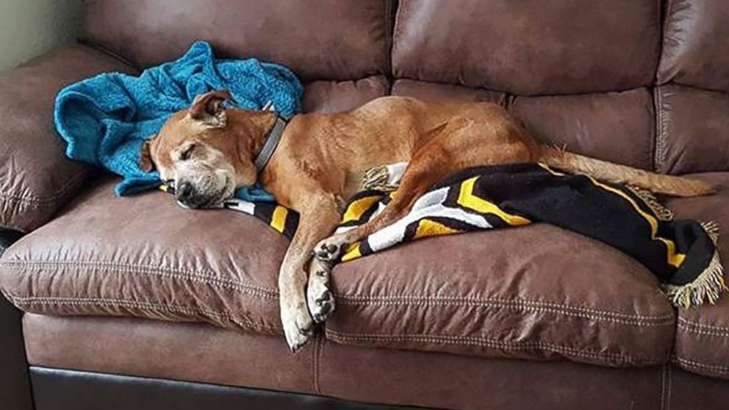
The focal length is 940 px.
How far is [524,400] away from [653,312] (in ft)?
1.13

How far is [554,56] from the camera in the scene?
8.36 ft

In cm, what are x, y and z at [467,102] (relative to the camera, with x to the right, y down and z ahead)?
(28, -28, 256)

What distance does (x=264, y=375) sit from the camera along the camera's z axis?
212cm

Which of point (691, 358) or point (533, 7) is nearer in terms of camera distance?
point (691, 358)

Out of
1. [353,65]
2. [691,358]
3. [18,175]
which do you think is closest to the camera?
[691,358]

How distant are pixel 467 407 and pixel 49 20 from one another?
1811 millimetres

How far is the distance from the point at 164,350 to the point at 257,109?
79cm

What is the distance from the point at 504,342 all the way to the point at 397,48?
41.7 inches

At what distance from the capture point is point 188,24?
275 cm

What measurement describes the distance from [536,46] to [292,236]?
88cm

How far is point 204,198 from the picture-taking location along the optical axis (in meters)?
2.27

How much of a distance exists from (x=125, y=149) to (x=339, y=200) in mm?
599

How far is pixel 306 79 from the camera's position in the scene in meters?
2.78

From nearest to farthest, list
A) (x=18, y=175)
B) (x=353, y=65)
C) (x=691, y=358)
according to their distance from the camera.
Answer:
(x=691, y=358) → (x=18, y=175) → (x=353, y=65)

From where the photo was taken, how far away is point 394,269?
78.2 inches

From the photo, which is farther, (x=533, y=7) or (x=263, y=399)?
(x=533, y=7)

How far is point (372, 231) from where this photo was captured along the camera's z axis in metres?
2.17

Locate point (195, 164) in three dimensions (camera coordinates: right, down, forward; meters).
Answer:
(-0.43, -0.10, 2.38)

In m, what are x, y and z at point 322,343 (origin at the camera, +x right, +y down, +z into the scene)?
(-0.09, 0.30, 2.06)

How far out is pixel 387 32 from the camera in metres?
2.69

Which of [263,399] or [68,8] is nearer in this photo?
[263,399]

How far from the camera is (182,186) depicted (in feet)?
7.48
